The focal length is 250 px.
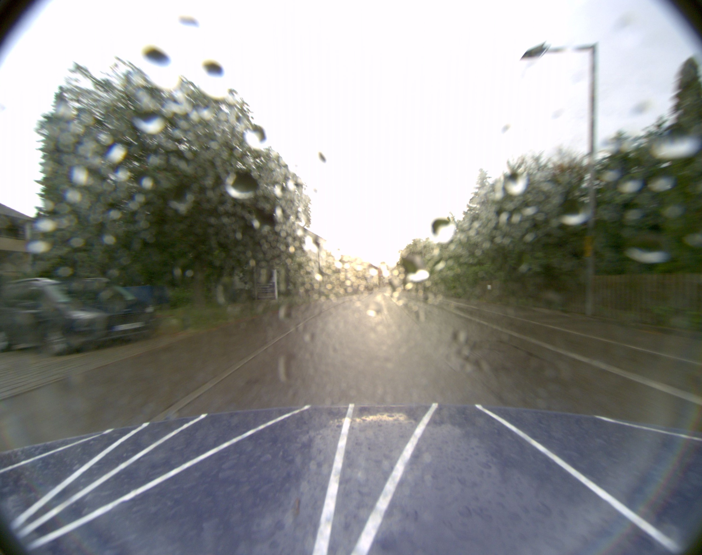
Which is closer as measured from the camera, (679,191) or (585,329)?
(679,191)

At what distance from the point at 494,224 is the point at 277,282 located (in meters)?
12.7

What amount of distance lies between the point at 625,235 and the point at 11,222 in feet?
132

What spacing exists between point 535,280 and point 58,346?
13.3 m

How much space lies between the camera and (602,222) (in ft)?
24.5

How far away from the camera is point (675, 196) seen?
5.59 meters

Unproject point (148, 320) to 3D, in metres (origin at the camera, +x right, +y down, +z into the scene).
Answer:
(-5.07, 0.99, 6.14)

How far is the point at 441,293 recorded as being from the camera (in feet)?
84.7

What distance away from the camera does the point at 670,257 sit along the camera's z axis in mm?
5559

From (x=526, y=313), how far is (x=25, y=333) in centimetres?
1529

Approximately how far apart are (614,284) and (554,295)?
2.00 metres

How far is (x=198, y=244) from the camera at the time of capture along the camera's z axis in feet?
32.7

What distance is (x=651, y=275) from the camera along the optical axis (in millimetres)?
6422

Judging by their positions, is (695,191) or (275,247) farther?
(275,247)

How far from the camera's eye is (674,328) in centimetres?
537

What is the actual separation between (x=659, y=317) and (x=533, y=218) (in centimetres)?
389

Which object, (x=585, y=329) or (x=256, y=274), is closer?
(x=585, y=329)

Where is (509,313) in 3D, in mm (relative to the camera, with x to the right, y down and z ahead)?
(6999, 1475, 10957)

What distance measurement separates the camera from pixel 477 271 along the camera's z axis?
16235 millimetres

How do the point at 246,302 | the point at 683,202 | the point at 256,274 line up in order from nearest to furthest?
the point at 683,202, the point at 256,274, the point at 246,302

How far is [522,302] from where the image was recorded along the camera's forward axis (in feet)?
35.9

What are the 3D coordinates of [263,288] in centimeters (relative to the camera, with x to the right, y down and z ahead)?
(-495, 44, 1373)

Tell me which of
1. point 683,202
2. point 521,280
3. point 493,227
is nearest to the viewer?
point 683,202
